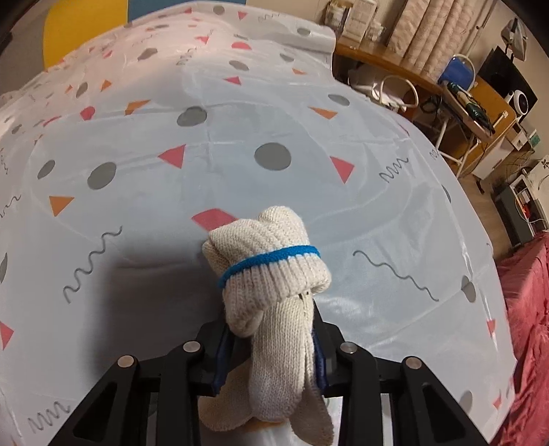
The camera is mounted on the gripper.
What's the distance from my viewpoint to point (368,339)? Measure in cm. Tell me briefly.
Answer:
About 12.5 centimetres from the camera.
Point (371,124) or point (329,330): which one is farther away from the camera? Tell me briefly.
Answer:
The more distant is point (371,124).
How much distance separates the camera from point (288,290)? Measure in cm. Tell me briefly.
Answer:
The depth is 8.1 centimetres.
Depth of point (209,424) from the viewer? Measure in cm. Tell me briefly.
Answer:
It's roughly 6.1 centimetres from the lens.
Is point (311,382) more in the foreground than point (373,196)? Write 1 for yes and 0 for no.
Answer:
1
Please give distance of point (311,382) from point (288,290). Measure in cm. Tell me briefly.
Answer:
Roughly 3.7 centimetres in a straight line.
